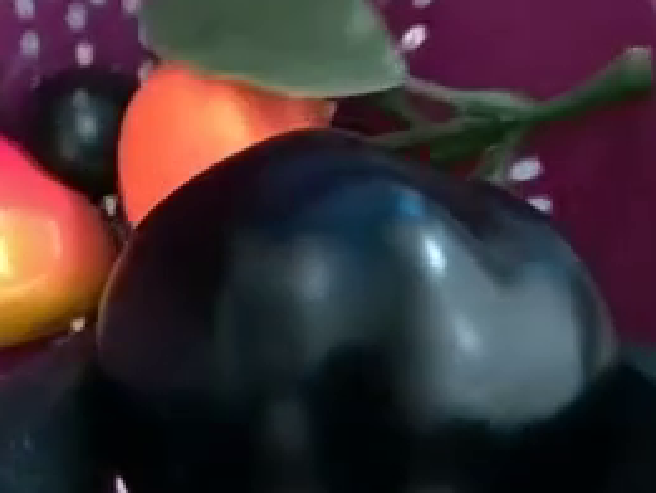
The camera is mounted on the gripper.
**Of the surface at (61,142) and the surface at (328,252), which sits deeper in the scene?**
The surface at (61,142)

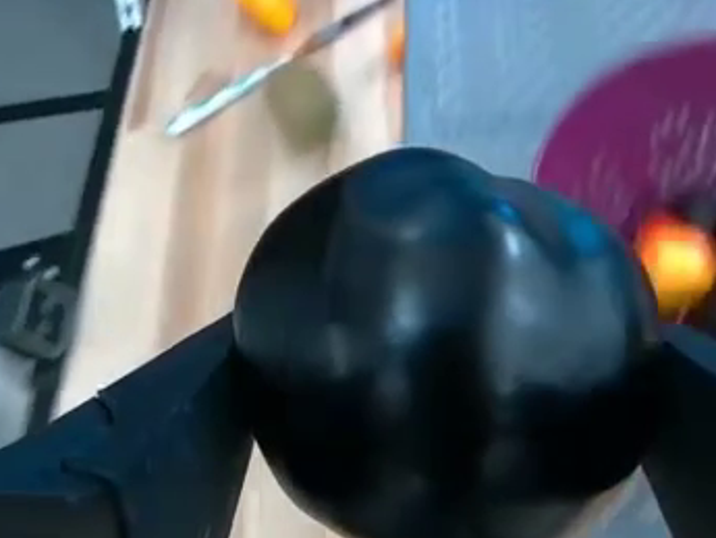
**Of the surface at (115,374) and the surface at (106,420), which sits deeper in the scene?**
The surface at (115,374)

